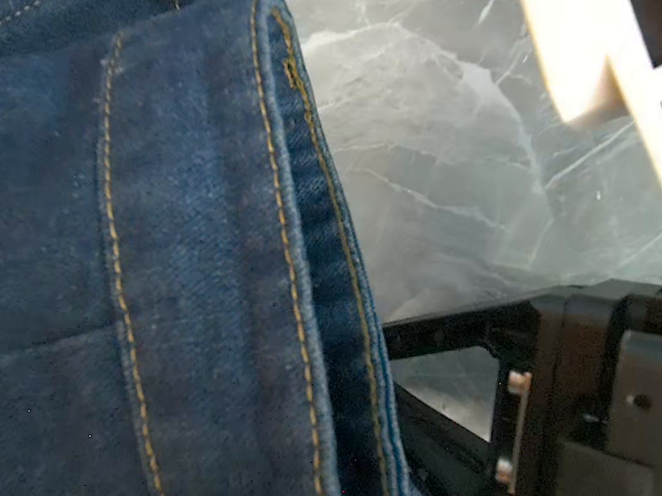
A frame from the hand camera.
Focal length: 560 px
In this photo, of the spot at (292, 417) and the spot at (145, 140), the one closer to the camera is the spot at (292, 417).
Along the camera's viewing axis, the spot at (394, 310) is 19.9 cm out.
Measured from the camera, the spot at (90, 168) is 11.3 cm away.
Looking through the camera, the spot at (647, 485) is about 9.8 cm away.
The spot at (647, 485) and the spot at (292, 417) sit about 6.3 cm from each other.
By my estimate, the spot at (44, 141) is 12.3 cm from the camera.
The spot at (203, 172) sits 10.7 cm from the camera.
The Euclidean distance from the spot at (145, 140) to the spot at (394, 310) measures 11.3 cm.
